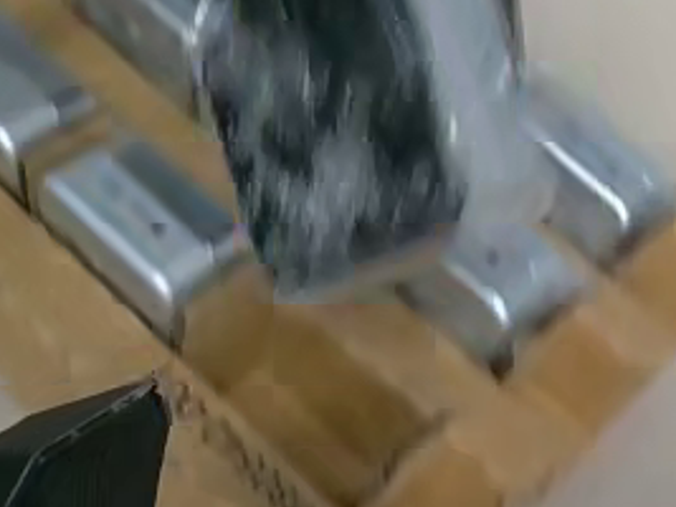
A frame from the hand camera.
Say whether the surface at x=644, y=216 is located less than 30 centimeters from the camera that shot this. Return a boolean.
True
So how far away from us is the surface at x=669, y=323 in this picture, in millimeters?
230
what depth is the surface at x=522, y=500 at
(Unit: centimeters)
20.0
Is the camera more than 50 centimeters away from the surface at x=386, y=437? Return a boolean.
False
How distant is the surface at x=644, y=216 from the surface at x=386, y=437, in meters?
0.083
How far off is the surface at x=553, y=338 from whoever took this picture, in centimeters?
21.6
